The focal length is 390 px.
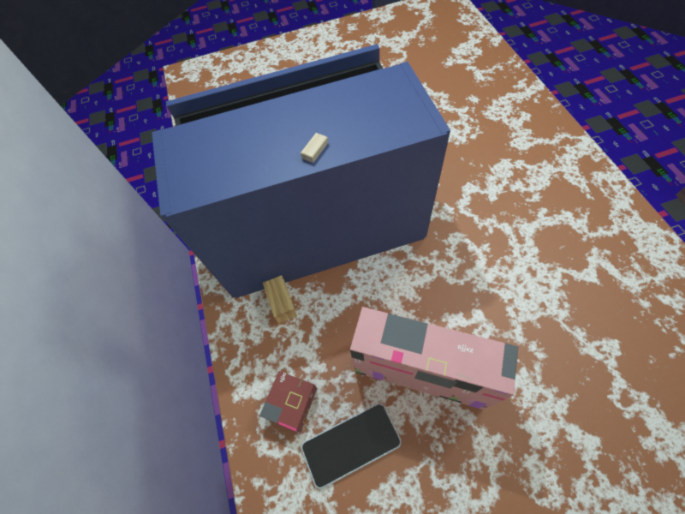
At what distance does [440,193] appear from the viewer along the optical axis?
82.9 cm

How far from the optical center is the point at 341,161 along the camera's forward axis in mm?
519

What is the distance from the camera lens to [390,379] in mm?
633

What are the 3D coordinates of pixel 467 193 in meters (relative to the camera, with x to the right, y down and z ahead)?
(0.267, -0.136, 0.823)

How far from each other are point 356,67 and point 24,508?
888mm

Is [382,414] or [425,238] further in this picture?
[425,238]

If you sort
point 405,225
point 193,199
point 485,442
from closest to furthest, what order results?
point 193,199
point 485,442
point 405,225

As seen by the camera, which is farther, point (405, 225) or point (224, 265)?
point (405, 225)

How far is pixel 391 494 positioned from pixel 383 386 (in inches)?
6.13

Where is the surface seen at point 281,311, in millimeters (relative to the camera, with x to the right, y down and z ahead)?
(-109, 97, 689)

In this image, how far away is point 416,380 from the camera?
22.84 inches

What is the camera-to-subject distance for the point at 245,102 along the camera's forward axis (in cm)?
64.9

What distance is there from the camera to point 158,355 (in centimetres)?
121.6

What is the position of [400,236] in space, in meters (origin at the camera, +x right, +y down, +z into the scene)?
(0.110, -0.040, 0.738)

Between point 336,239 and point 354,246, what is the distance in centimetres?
5.3

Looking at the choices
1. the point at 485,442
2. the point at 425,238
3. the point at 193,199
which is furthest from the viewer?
the point at 425,238

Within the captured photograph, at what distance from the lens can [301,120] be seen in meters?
0.561

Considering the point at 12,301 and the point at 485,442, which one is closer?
the point at 485,442

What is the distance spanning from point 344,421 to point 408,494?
0.140 metres

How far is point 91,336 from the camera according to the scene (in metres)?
0.911

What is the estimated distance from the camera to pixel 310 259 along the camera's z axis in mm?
711

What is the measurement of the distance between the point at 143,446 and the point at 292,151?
0.876m

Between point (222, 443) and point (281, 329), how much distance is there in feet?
3.304
